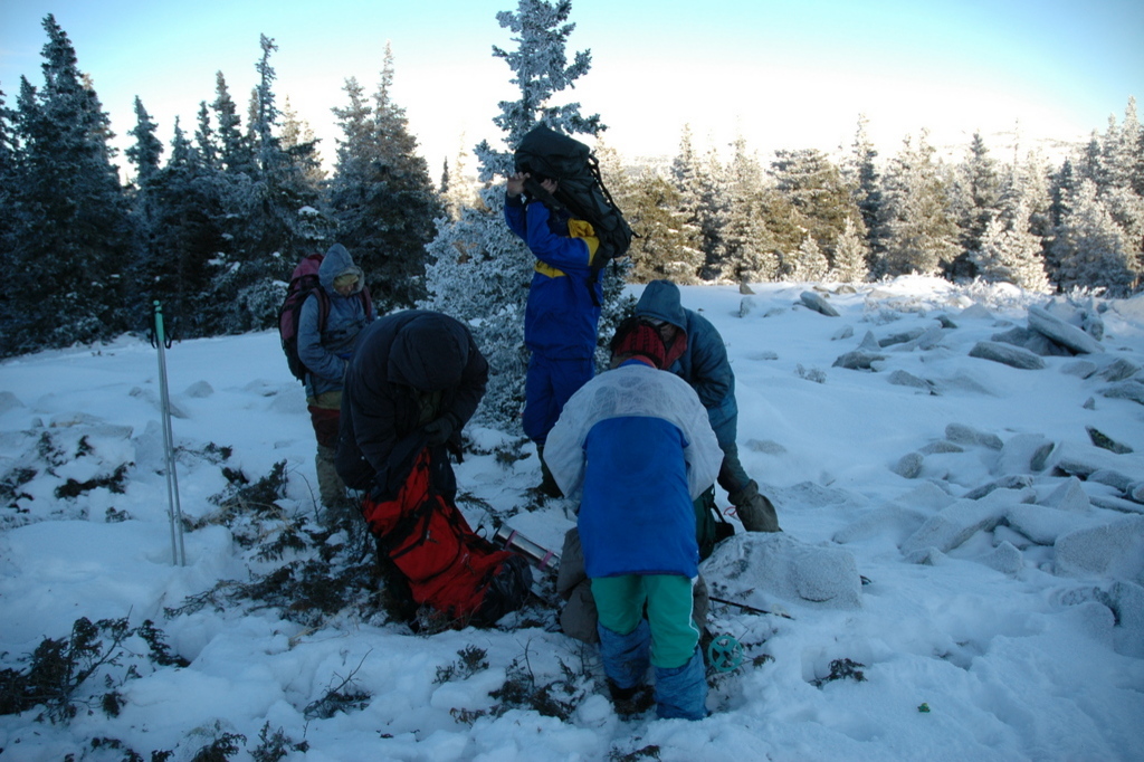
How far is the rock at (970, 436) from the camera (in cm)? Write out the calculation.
Opposite edges: (945, 431), (1002, 441)
True size: about 36.5 cm
Size in the image = sqrt((1002 - 945)^2 + (441 - 431)^2) = 58 px
Focal length: about 860 px
Distance from the camera = focal length * true size / size in the image = 860 * 36.5 / 58 = 541.2 cm
